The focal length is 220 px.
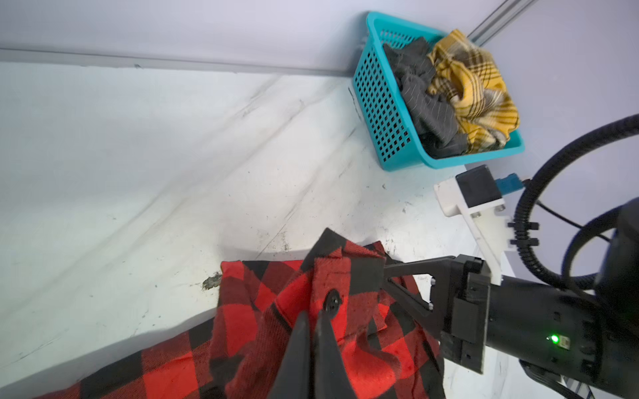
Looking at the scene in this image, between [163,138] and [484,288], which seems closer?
[484,288]

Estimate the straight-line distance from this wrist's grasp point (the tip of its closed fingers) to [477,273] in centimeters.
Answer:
16.0

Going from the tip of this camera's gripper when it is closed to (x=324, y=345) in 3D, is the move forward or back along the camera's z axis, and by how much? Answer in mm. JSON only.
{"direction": "back", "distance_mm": 23}

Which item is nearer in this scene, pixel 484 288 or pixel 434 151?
pixel 484 288

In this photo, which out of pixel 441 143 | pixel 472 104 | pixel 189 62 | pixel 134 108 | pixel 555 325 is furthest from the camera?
pixel 472 104

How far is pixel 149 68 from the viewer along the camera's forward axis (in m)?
0.293

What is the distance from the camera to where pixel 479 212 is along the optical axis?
0.194 metres

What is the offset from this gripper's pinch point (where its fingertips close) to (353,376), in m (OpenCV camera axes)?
(0.018, 0.026, 0.008)

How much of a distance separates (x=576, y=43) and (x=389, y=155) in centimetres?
40.8

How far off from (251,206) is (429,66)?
1.381 ft

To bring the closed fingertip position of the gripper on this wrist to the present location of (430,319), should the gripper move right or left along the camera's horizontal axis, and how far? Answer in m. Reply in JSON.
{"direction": "right", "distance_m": 0.107}

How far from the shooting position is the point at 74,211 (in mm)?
219

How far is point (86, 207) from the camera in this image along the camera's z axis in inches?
8.80

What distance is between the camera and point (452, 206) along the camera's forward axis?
0.201m

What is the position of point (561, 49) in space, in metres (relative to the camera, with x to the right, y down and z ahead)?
(0.473, -0.264, 0.429)

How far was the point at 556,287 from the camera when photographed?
0.565 ft

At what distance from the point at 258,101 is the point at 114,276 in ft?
0.886

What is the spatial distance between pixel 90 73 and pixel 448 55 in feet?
1.831

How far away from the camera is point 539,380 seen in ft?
0.533

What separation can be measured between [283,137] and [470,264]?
27.8 centimetres

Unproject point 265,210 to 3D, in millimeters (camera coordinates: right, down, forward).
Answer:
(-67, 18, 301)

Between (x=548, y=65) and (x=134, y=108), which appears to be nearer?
(x=134, y=108)

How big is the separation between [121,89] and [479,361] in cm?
43.3

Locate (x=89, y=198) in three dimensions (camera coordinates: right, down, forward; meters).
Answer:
(-0.228, 0.002, 0.227)

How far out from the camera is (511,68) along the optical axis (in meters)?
0.496

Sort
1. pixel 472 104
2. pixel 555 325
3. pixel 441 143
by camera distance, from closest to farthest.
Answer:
1. pixel 555 325
2. pixel 441 143
3. pixel 472 104

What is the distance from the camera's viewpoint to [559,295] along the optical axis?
16.5 cm
